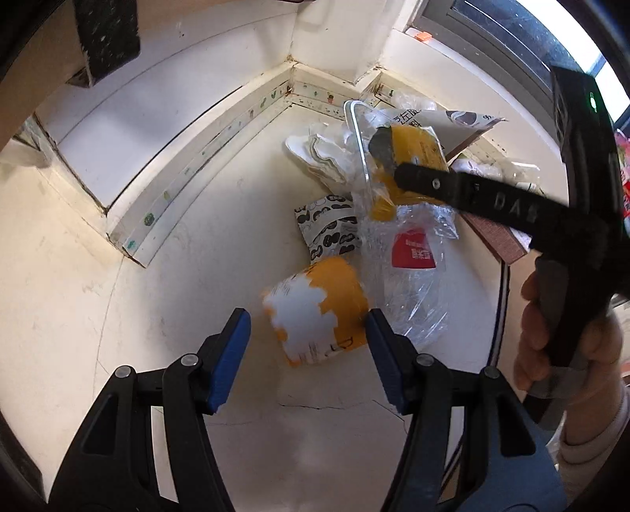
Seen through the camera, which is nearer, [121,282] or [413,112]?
[121,282]

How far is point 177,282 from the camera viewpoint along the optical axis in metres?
0.159

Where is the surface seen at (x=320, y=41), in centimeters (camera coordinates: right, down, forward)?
(1.0, -23.0, 19.5)

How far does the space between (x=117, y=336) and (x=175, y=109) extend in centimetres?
17.4

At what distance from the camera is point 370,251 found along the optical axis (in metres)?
0.159

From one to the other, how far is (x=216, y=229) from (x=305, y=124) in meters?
0.147

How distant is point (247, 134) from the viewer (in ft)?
0.698

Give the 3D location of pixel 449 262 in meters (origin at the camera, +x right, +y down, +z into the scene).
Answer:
(0.138, 0.011, 0.218)

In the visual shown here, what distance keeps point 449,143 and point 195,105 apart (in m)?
0.233

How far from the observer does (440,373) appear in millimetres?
68

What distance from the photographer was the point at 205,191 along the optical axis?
0.186 meters

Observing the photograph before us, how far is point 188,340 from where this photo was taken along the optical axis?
0.146 m

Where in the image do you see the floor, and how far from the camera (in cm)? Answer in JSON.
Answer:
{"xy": [189, 276], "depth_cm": 16.2}

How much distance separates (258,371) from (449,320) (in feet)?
0.563

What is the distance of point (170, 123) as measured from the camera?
0.141 m

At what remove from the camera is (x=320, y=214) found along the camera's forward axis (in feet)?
0.578

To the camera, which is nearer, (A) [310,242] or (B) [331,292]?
(B) [331,292]
